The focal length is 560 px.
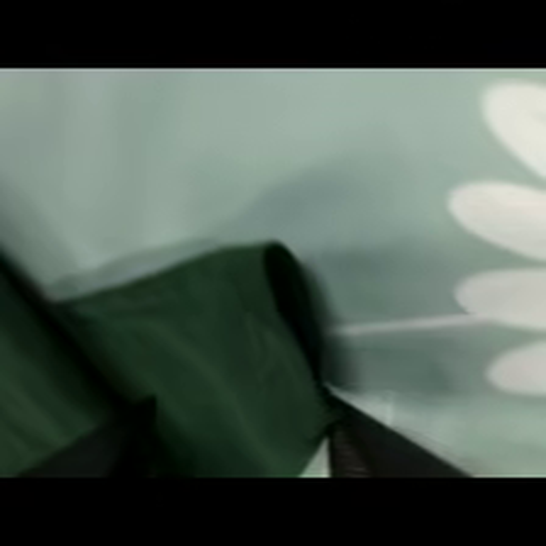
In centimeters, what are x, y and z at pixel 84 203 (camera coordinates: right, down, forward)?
(-5.2, -3.4, 18.9)

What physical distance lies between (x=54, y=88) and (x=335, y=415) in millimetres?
133

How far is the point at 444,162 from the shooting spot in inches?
4.81

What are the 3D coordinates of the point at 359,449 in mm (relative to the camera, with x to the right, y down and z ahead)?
(35, 42, 159)

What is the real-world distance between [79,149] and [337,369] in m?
0.105

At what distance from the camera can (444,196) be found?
126mm

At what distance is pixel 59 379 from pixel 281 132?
151mm

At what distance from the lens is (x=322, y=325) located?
15.6 cm

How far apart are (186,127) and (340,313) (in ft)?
0.213

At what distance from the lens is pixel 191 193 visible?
0.163 meters

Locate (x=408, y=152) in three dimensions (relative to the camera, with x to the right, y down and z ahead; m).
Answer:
(0.038, -0.034, 0.125)

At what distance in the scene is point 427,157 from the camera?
0.405 ft

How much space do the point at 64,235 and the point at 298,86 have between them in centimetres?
11.1

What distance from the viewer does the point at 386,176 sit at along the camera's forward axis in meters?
0.131

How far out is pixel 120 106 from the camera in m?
0.155

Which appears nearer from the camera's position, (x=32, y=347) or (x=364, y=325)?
(x=364, y=325)

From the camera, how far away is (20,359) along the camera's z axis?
23.4 cm

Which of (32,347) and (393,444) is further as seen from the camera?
(32,347)

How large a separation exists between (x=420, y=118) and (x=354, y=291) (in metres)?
0.047

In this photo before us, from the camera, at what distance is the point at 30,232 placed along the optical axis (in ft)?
0.702
